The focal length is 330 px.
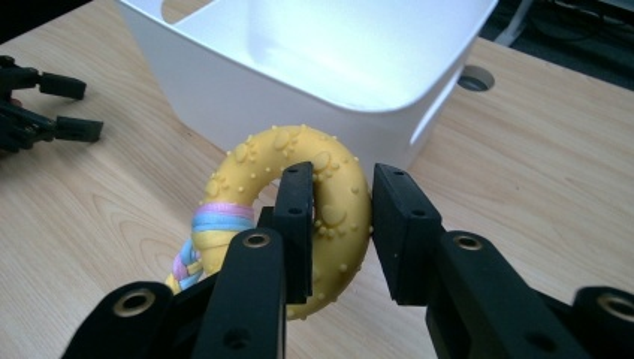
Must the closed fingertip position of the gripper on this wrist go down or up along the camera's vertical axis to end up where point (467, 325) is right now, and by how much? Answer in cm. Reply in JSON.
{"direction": "down", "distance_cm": 2.0}

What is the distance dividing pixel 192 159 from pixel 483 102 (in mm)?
327

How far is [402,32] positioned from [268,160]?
248mm

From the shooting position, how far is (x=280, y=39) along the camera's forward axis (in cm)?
39.3

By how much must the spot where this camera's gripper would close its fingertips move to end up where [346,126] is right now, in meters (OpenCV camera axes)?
(0.007, -0.036, 0.067)

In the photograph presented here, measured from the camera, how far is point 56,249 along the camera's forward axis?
0.918 feet

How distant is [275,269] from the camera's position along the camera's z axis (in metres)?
0.06

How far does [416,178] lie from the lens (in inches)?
12.39

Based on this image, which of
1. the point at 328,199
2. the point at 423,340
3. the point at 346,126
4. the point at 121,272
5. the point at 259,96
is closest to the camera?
the point at 328,199

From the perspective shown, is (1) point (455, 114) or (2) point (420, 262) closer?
(2) point (420, 262)

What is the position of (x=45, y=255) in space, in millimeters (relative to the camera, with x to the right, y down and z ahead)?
(-232, 65, 277)

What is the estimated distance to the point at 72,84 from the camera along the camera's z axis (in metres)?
0.36

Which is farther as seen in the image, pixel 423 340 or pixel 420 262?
pixel 423 340

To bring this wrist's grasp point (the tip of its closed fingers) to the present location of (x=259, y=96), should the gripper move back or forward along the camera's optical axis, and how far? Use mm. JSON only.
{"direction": "forward", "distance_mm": 92}

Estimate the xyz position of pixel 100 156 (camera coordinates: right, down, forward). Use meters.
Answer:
(-0.224, -0.024, 0.335)

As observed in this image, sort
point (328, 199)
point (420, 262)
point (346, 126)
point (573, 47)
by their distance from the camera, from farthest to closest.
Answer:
point (573, 47) > point (346, 126) > point (328, 199) > point (420, 262)

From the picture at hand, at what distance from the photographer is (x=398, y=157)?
0.21 metres

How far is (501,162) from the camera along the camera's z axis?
0.32m

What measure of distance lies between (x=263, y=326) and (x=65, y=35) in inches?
22.53

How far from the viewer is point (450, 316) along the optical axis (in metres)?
0.07

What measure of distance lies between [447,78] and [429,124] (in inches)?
2.50

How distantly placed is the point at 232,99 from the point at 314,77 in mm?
176

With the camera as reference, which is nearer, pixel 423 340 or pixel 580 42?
pixel 423 340

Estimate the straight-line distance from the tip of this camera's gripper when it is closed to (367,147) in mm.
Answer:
85

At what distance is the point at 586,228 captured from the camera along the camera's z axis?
0.931ft

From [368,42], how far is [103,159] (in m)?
0.30

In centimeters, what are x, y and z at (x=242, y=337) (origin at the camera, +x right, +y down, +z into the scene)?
(-1.1, 2.4, 4.9)
